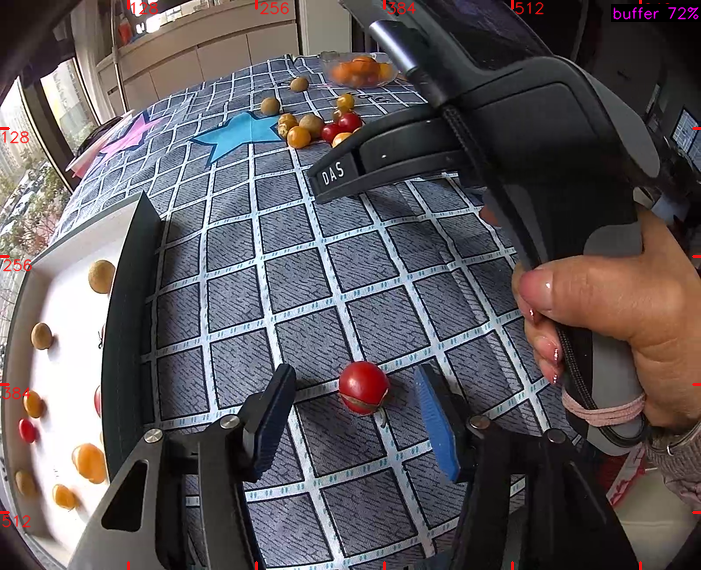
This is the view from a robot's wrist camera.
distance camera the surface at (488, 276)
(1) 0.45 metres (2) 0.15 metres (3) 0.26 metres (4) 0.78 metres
2
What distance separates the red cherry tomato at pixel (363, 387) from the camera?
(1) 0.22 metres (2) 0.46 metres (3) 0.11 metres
3
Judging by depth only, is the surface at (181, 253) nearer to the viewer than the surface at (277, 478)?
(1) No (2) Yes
1
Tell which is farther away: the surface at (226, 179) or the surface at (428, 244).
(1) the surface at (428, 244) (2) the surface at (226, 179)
2
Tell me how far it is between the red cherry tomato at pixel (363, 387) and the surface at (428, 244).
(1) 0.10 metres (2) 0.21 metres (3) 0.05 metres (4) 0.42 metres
1
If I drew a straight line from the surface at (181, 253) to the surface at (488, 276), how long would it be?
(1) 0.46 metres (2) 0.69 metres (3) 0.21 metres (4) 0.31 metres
3
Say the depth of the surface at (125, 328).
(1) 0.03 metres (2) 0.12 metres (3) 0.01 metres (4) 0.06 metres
2
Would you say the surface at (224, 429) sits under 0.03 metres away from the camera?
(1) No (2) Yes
1
